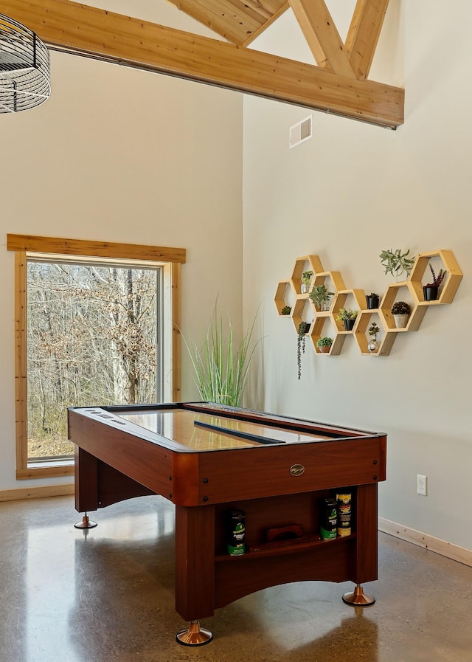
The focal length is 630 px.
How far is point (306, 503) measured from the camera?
2979 millimetres

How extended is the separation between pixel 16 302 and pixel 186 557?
10.6 feet

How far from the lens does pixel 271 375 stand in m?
5.72

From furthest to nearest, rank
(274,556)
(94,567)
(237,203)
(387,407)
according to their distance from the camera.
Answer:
(237,203), (387,407), (94,567), (274,556)

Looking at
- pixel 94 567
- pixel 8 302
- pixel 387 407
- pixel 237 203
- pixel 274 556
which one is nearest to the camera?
pixel 274 556

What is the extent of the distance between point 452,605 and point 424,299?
1.76 metres

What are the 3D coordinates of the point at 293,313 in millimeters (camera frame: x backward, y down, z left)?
(-5230, -148, -484)

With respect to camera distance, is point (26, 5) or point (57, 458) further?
point (57, 458)

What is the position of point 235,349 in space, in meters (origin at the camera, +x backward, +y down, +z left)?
(-6.13, 0.18, 0.00)

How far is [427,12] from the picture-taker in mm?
4047

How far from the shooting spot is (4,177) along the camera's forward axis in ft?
16.8

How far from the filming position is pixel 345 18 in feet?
15.5

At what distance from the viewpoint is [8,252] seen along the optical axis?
5137 millimetres

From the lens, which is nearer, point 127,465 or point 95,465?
point 127,465

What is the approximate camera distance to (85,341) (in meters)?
5.69

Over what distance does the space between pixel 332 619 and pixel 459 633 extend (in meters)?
0.56

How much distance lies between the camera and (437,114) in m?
3.94

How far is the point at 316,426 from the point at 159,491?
0.99m

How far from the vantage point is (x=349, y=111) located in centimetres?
403

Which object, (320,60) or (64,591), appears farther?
(320,60)

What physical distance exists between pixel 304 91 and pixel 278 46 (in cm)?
209

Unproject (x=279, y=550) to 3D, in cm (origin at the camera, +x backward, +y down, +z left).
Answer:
(-281, 99, -20)

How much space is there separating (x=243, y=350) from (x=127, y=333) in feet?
3.62
